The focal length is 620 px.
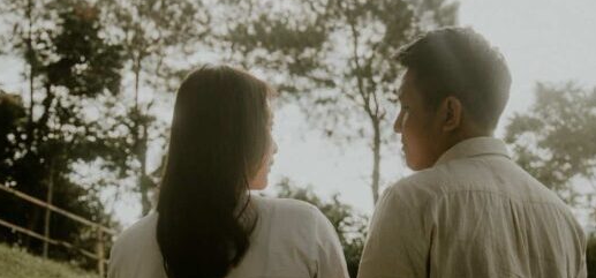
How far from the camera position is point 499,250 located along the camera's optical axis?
1687mm

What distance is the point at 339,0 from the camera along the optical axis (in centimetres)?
2227

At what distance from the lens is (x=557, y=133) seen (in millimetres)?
27300

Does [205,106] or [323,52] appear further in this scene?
[323,52]

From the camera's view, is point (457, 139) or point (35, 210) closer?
point (457, 139)

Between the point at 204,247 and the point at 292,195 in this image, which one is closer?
the point at 204,247

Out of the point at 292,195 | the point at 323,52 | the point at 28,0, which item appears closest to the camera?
the point at 292,195

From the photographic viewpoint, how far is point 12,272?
12574mm

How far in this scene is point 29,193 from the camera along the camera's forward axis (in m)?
27.5

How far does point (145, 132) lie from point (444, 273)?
25.2m

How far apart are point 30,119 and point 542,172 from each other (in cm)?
2179

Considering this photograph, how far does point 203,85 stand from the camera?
1.97 meters

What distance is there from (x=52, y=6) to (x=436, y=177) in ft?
91.7

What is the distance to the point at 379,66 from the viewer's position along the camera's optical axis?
74.5ft

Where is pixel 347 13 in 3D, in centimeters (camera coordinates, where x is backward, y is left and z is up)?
(-2224, -177, 448)

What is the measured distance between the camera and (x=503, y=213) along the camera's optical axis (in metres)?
1.75

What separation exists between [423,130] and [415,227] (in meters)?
0.36

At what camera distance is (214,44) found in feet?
80.3

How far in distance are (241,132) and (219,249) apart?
368 mm

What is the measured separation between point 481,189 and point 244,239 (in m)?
0.70

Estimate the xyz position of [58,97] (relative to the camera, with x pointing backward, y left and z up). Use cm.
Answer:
(-2684, 1029, 178)

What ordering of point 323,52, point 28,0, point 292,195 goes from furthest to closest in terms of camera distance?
point 28,0 → point 323,52 → point 292,195

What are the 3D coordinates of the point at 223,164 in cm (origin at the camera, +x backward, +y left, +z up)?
(-187, 23, -8)
